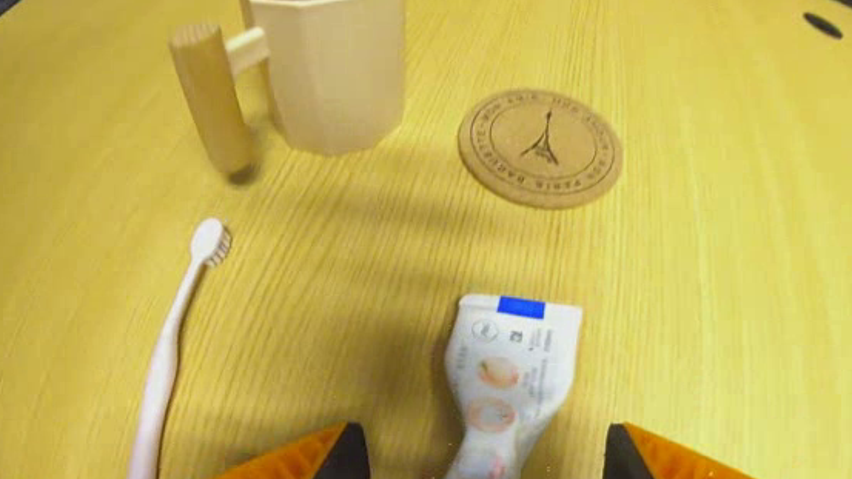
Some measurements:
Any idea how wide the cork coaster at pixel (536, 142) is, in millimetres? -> Best guess: 93 millimetres.
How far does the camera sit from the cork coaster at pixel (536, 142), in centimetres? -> Around 27 centimetres.
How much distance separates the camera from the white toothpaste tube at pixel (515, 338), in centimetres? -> 18 centimetres, roughly.
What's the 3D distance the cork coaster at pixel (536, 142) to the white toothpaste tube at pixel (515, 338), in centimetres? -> That's roughly 14 centimetres.
